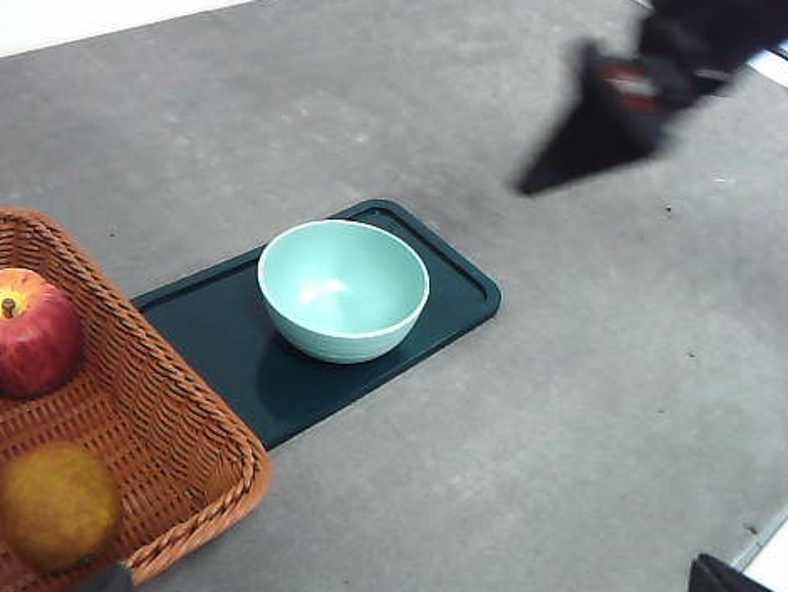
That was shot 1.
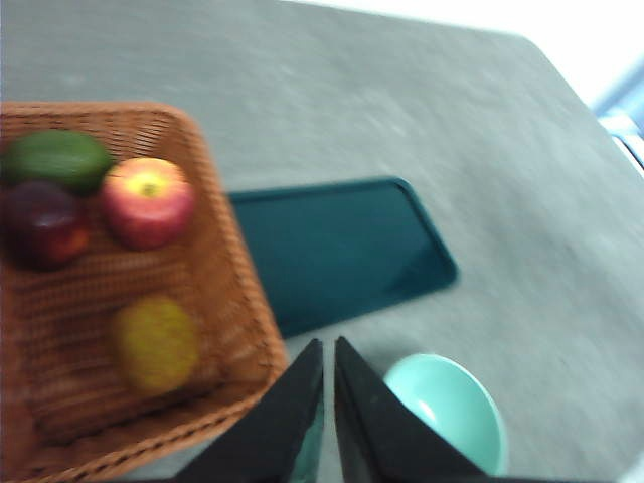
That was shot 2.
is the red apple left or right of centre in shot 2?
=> left
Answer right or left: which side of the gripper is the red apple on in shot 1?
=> left
